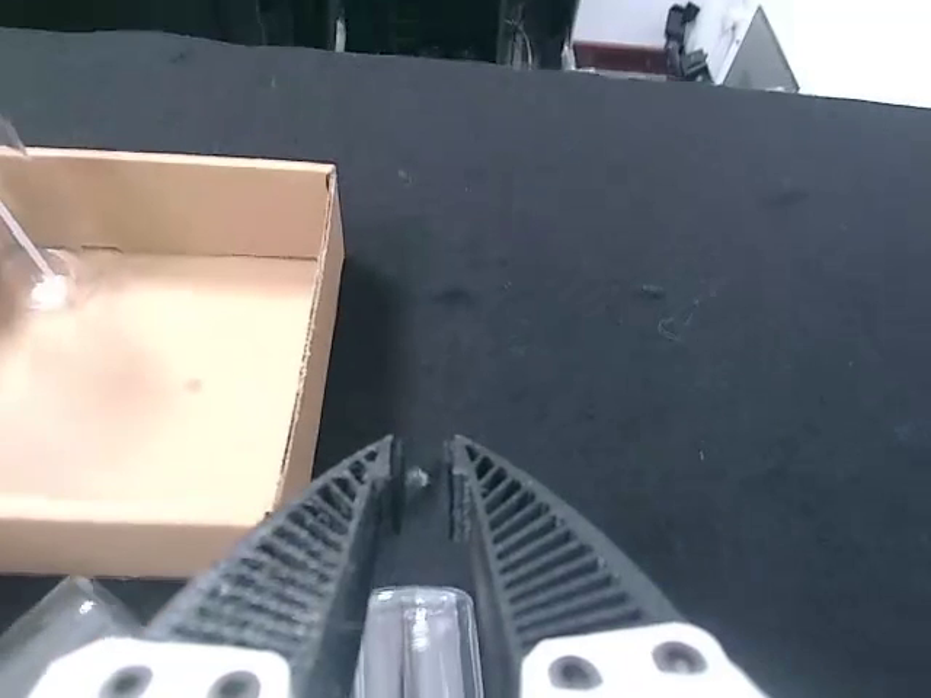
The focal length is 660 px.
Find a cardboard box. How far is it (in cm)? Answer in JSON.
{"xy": [160, 400], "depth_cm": 24.7}
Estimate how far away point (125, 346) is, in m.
0.26
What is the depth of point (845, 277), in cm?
29.5
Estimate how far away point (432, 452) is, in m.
0.24
